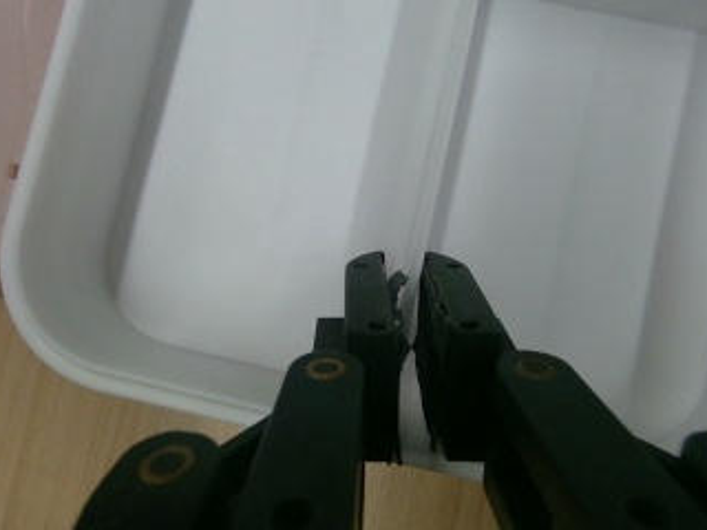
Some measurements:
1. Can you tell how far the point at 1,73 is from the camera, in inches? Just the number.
5.7
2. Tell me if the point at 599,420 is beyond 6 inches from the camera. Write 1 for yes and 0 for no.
0
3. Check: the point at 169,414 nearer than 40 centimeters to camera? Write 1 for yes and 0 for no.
1
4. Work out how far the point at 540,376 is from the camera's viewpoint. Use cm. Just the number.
6.9
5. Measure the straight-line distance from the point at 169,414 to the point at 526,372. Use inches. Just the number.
7.9
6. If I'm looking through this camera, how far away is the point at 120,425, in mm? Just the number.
225
